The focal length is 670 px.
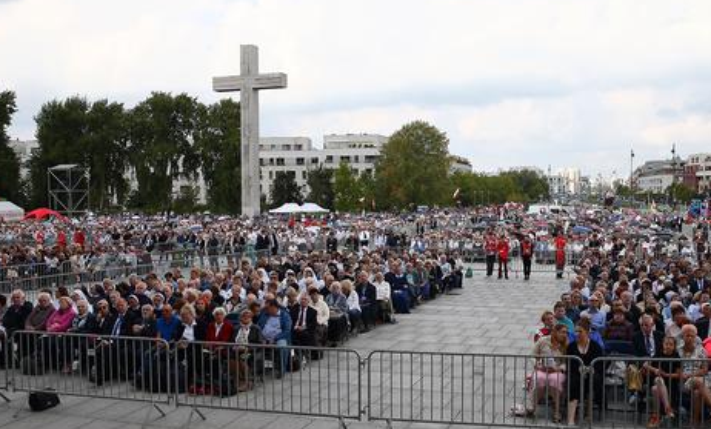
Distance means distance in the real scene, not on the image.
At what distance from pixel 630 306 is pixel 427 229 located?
3231cm

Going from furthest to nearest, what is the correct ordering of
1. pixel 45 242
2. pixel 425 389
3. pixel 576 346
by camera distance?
pixel 45 242 → pixel 425 389 → pixel 576 346

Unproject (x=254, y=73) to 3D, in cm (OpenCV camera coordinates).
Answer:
(-659, -931, 4433)

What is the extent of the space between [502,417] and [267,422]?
289 centimetres

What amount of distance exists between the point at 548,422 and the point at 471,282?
16.0 metres

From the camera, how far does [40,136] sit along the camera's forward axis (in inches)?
3105

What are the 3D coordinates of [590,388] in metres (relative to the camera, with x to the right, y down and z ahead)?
(2.52, 1.87, 7.16)

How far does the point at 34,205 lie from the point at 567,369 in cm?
8359

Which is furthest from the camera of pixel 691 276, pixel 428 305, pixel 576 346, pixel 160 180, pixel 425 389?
pixel 160 180

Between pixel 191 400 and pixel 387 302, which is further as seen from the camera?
pixel 387 302

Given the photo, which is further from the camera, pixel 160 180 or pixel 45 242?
pixel 160 180

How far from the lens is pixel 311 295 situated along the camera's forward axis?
12.1 metres

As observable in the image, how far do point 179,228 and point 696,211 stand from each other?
176ft

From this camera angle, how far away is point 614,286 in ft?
43.4

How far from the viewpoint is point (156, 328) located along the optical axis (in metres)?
10.2

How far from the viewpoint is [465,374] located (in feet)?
34.9

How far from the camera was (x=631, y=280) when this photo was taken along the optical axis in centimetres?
1578

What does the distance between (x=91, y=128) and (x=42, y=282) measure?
6458 centimetres

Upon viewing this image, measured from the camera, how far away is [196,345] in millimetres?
9560

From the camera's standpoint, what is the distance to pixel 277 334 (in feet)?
35.5

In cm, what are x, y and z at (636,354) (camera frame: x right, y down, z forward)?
(372, 185, 878)

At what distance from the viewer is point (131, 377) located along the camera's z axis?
10.4m
